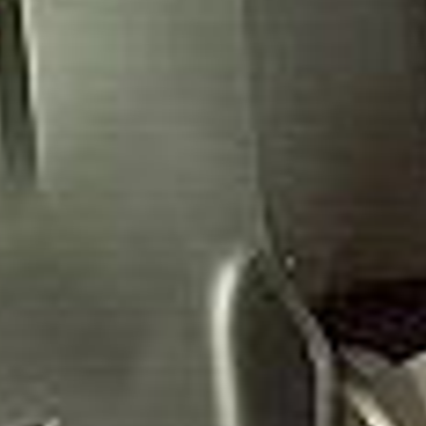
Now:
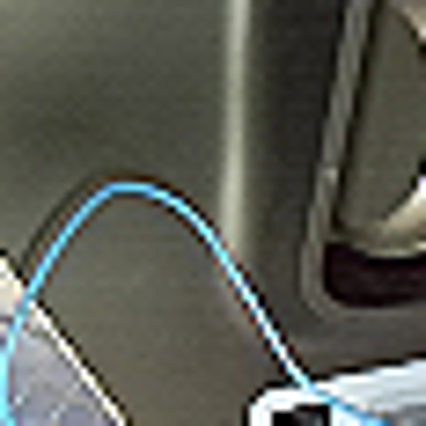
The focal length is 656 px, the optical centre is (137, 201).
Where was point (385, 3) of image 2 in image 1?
[346, 400]
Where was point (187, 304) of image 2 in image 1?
out of view
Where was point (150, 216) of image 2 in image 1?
out of view
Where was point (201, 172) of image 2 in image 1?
out of view
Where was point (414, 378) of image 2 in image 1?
out of view
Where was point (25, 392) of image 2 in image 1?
out of view
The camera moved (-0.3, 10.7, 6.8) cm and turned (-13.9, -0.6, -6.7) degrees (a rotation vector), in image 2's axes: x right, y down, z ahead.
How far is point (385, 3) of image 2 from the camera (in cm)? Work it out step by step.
Match in image 1: (346, 400)
Lens distortion: small
With the camera's turn undone = (346, 400) rotated by (13.9, 0.6, 6.7) degrees = (329, 258)
Parallax in y = 258 - 3 = 255 px
Pixels from centre = 258 - 201 = 57 px
Depth = (focal length · move down - pixels from centre · move ahead) / parallax = (656 · 10.7 - 57 · 6.8) / 255 = (7019.2 - 387.6) / 255 = 6631.6 / 255 = 26.0 cm
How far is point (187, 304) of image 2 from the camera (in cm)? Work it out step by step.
Match in image 1: out of view, so can't triangulate
Depth by eye ≈ 32.0 cm
